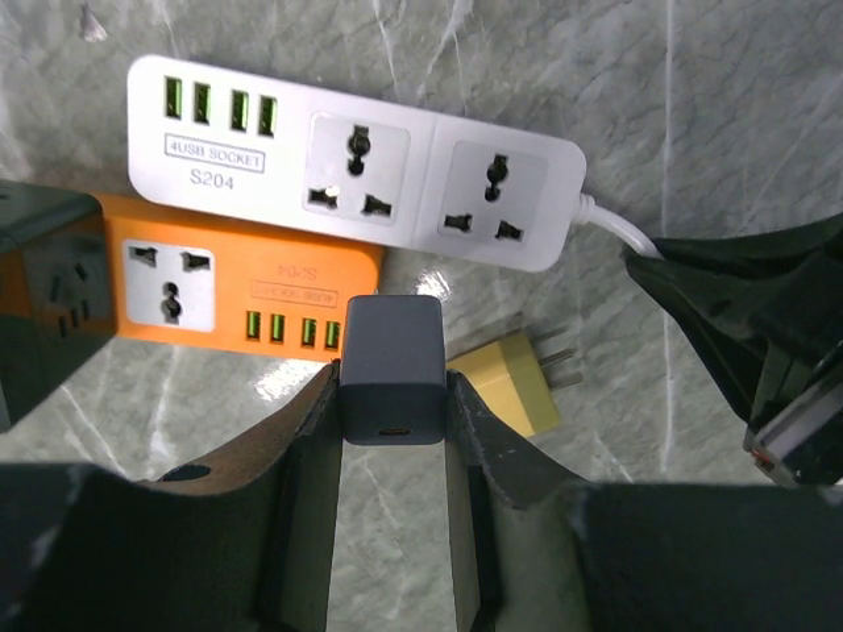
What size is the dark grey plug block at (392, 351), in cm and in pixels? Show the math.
Real span ~ 4.1 cm
Opposite edges: (392, 296), (392, 444)
Apparent span = 444 - 296 = 148 px
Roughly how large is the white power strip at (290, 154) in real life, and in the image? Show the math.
Real span ~ 15.9 cm
Opposite edges: (128, 123), (577, 211)
Apparent span = sqrt((577 - 128)**2 + (211 - 123)**2) = 458 px
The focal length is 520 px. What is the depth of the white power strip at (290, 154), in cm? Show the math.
Distance = focal length * real span / apparent span = 520 * 15.9 / 458 = 18.1 cm
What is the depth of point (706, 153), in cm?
21.0
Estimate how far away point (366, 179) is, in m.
0.182
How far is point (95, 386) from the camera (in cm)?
24.7
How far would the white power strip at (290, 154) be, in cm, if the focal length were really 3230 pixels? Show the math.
Distance = focal length * real span / apparent span = 3230 * 15.9 / 458 = 112.1 cm
